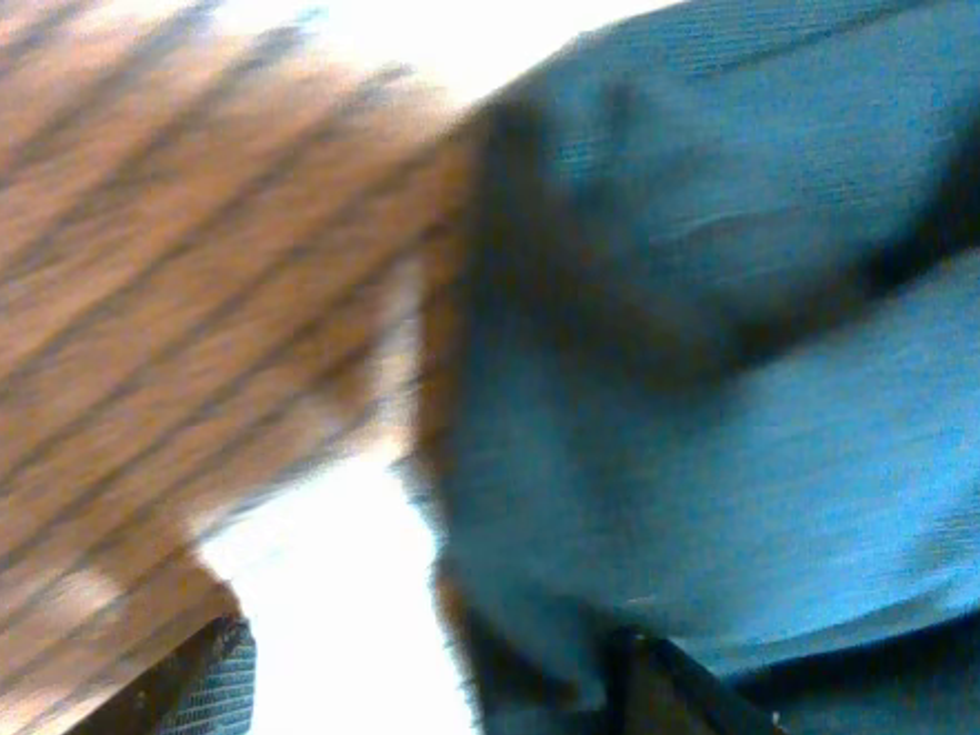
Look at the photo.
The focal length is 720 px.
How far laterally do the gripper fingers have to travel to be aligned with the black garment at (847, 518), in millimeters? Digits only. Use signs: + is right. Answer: +54
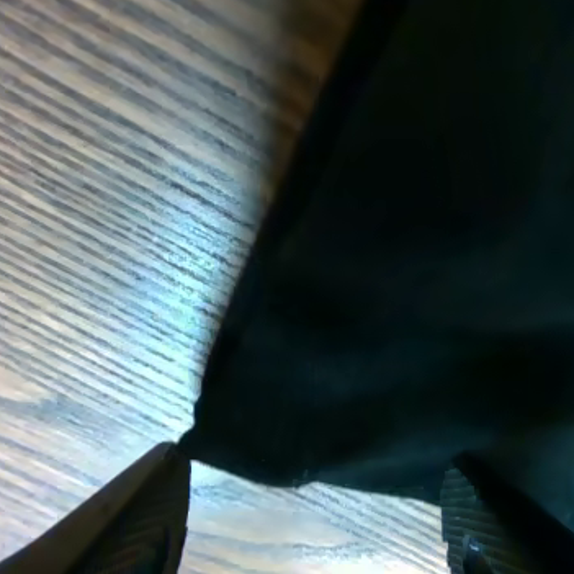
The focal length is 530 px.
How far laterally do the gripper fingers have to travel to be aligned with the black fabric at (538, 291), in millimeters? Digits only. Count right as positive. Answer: +32
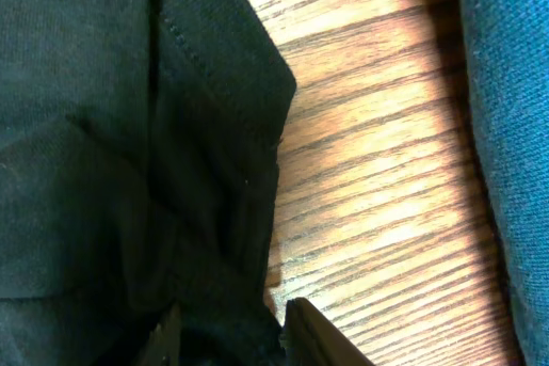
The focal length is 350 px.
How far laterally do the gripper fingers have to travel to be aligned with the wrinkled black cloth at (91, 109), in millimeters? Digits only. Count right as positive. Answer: -34
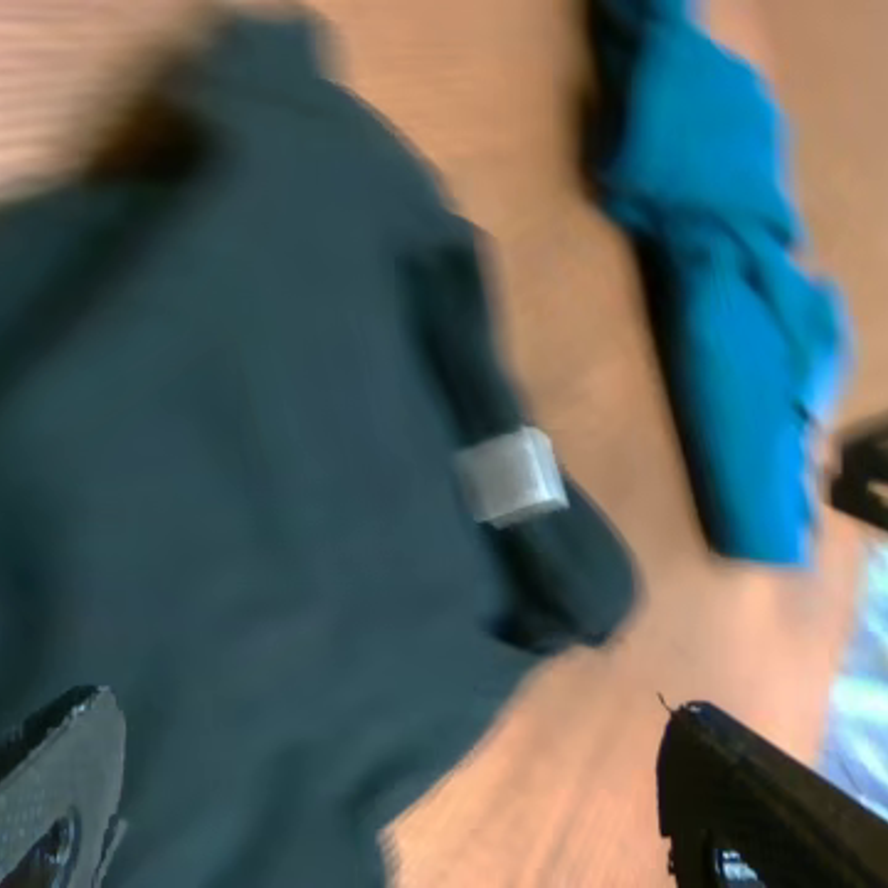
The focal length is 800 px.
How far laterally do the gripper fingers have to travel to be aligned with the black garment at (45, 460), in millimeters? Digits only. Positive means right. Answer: -71
